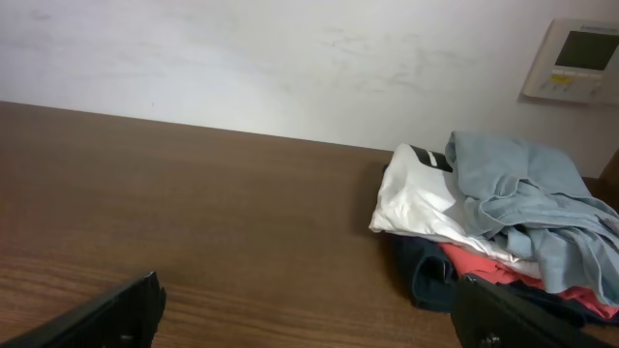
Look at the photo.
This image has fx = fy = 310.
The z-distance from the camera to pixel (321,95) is 586 millimeters.
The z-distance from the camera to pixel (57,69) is 607 millimeters.
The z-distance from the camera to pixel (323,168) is 529 millimeters.
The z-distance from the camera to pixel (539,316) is 65 millimeters.
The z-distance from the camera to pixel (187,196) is 420 millimeters.
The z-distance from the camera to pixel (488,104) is 567 millimeters.
